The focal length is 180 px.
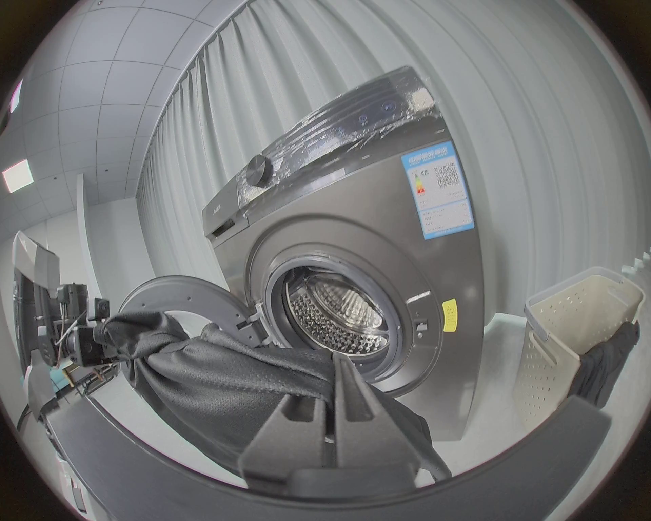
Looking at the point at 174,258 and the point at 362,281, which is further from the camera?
the point at 174,258

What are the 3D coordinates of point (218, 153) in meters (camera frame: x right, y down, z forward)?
(-0.793, -0.791, 1.058)

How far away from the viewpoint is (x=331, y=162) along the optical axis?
23.4 centimetres

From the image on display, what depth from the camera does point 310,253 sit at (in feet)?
1.033

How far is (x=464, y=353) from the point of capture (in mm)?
225

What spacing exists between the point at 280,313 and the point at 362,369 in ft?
0.825

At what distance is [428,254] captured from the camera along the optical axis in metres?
0.218

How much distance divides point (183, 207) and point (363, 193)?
6.545 feet

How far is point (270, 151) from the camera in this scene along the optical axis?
11.08 inches

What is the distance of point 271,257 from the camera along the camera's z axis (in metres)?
0.370

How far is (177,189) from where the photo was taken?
1443 millimetres

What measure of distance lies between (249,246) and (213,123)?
1382 millimetres

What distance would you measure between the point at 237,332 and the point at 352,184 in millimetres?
429

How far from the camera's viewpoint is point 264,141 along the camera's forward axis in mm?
855

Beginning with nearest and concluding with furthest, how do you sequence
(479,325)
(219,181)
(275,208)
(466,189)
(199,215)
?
(466,189) → (479,325) → (275,208) → (219,181) → (199,215)

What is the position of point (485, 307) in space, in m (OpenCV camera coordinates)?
(0.236, 0.069, 0.202)

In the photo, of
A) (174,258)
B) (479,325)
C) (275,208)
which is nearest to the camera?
(479,325)

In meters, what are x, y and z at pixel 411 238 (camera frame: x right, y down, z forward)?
(0.115, -0.030, 0.222)

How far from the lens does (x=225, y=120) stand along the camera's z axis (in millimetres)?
931

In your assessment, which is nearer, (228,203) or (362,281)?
(362,281)

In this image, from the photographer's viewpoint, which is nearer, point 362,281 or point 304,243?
point 362,281

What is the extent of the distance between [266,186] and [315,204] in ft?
0.341

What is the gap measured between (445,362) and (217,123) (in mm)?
1723
